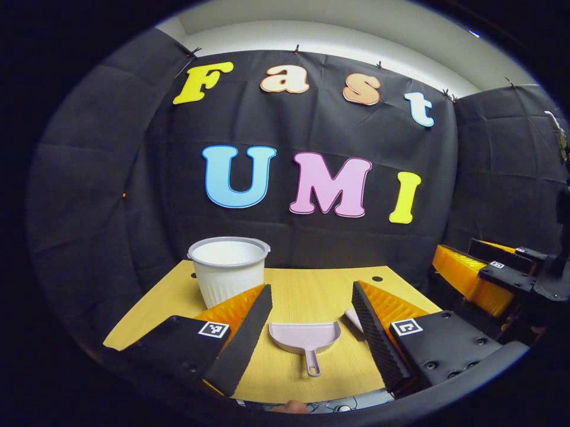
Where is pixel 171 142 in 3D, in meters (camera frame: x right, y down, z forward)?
(-0.474, -0.330, 0.630)

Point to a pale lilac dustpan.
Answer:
[304,337]

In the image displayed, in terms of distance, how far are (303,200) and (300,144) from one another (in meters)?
0.24

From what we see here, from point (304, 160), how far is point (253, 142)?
20.6 cm

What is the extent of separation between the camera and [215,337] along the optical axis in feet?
0.21

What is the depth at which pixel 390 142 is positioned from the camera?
2.159 ft

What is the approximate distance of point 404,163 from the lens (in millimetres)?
674

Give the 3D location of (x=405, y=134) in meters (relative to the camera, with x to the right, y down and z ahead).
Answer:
(0.520, -0.407, 0.647)

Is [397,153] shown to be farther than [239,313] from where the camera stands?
Yes

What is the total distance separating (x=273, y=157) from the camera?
2.165 ft

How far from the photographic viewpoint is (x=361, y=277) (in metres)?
0.67

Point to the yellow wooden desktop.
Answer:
(308,290)

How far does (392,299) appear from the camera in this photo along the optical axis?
97mm

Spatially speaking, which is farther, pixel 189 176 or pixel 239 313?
pixel 189 176

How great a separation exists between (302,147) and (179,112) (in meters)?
0.57

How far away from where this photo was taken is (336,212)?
2.278ft

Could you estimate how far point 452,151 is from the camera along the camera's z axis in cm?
64.9

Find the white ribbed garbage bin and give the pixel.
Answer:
[227, 268]

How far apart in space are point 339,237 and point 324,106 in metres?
0.60
